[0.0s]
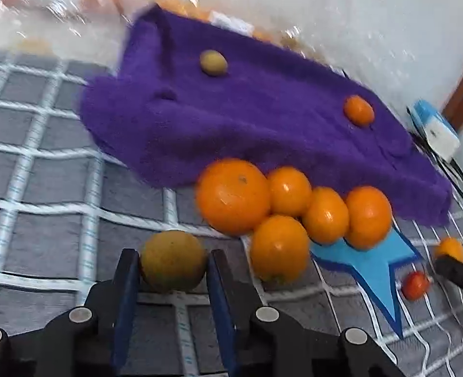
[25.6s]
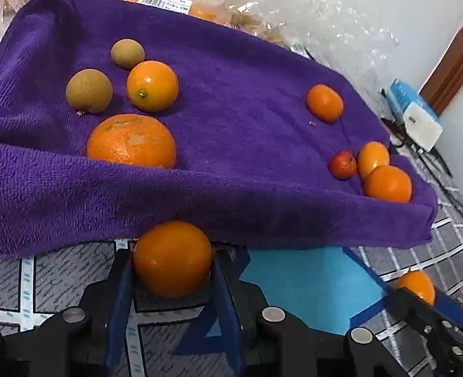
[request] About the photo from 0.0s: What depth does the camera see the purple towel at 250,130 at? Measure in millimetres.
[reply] By my estimate, the purple towel at 250,130 is 169 millimetres from the camera.
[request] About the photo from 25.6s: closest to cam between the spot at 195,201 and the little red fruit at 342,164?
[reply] Of the little red fruit at 342,164 and the spot at 195,201, the one nearer the lens is the spot at 195,201.
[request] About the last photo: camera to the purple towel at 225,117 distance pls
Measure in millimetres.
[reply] The range from the camera to the purple towel at 225,117 is 219 millimetres.
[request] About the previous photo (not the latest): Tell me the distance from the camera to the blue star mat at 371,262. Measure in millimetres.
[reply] Seen from the camera, the blue star mat at 371,262 lies at a depth of 201 millimetres.
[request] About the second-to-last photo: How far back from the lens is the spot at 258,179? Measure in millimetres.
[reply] The depth of the spot at 258,179 is 158 millimetres.
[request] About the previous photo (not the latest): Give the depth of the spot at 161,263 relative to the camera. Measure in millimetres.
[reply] Looking through the camera, the spot at 161,263 is about 109 millimetres away.
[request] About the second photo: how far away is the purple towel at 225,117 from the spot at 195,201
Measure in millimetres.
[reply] A straight line from the spot at 195,201 to the purple towel at 225,117 would be 113 millimetres long.
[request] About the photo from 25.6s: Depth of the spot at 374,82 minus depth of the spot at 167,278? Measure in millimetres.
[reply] Along the optical axis, the spot at 374,82 is offset behind the spot at 167,278 by 443 millimetres.
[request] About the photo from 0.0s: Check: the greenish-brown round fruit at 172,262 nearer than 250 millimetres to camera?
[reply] Yep.
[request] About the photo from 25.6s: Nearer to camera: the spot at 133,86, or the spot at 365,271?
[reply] Depth-wise, of the spot at 133,86 and the spot at 365,271, the nearer is the spot at 133,86.
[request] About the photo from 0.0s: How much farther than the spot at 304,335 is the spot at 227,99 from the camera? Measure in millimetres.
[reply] Compared with the spot at 304,335, the spot at 227,99 is farther from the lens by 181 millimetres.
